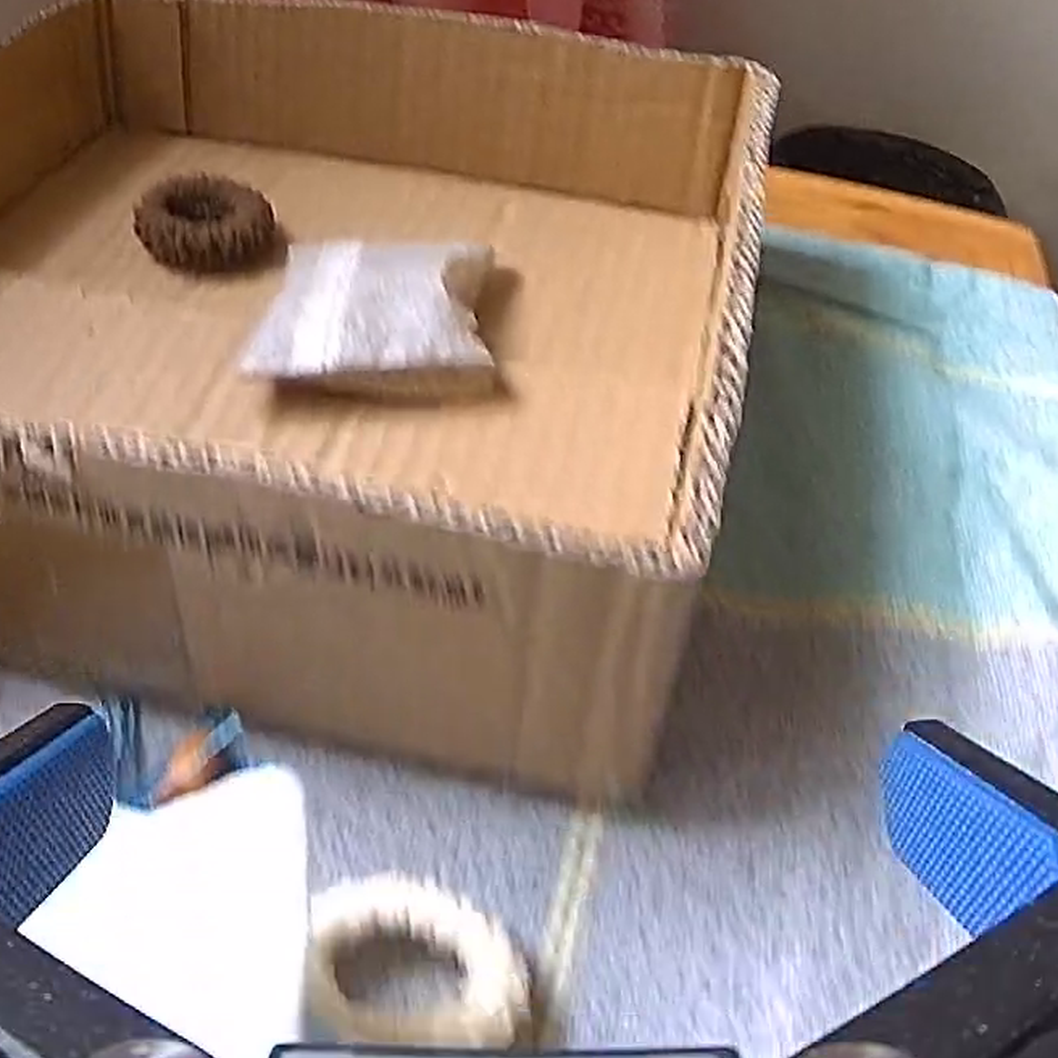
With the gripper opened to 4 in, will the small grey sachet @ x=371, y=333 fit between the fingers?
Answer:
Yep
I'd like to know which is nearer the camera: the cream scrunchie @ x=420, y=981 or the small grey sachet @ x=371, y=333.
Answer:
The cream scrunchie, it seems.
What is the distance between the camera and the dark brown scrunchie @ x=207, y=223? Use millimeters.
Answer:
Roughly 378 mm.
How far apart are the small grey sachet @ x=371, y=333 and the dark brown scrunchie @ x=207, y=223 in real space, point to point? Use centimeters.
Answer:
Roughly 10.0 cm in a straight line.
